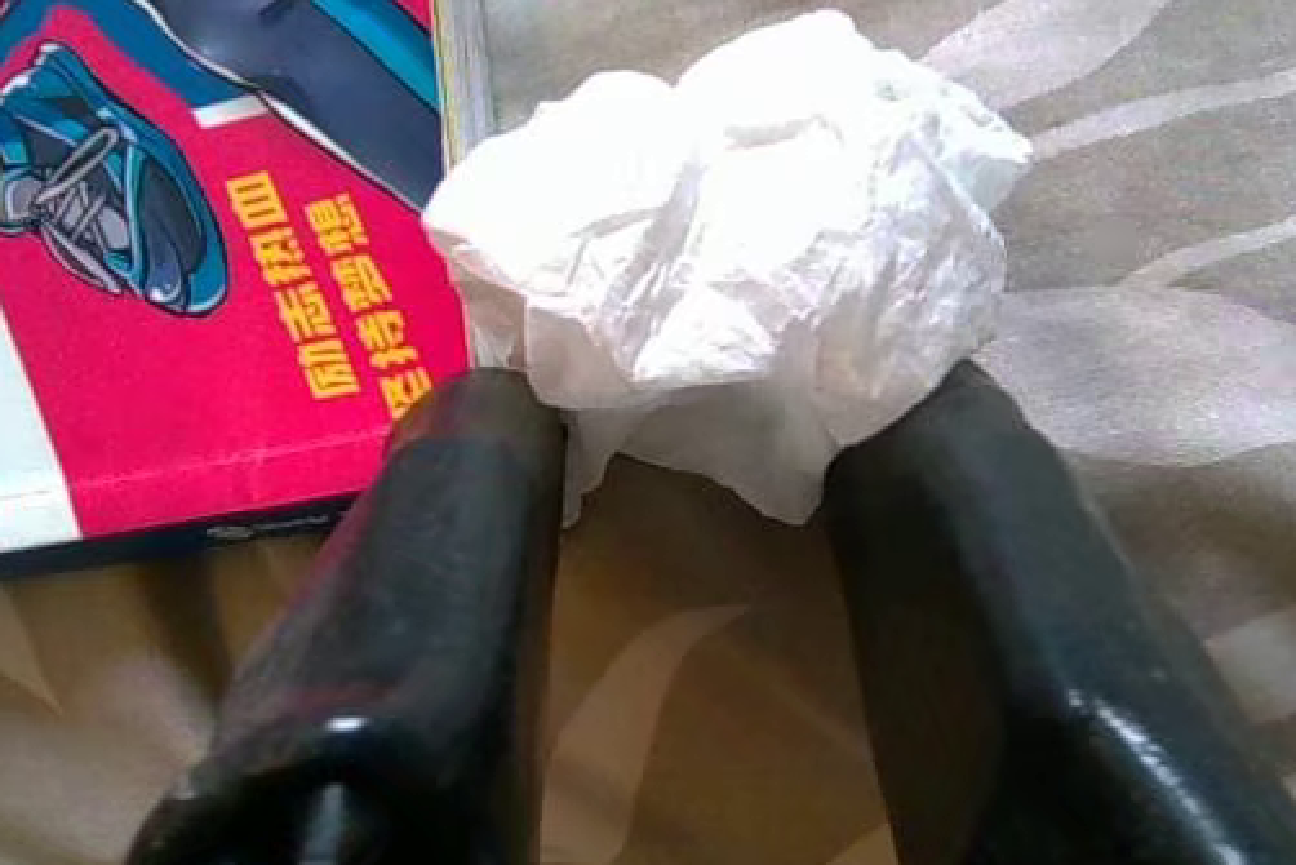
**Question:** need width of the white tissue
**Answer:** 4.5 cm

